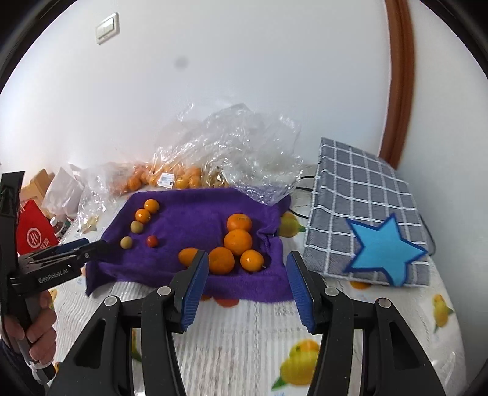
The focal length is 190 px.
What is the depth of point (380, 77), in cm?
32.9
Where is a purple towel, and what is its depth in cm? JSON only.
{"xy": [190, 217], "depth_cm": 36.7}
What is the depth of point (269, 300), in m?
0.225
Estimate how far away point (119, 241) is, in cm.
30.6
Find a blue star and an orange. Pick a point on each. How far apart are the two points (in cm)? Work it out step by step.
Blue star: at (385, 252), depth: about 23.6 cm
Orange: at (238, 241), depth: about 27.1 cm
Offset in the image plane: about 23.5 cm
Depth offset = 27.1 - 23.6 = 3.5 cm
Distance = sqrt(offset in the image plane^2 + depth offset^2) = sqrt(23.5^2 + 3.5^2) = 23.8 cm
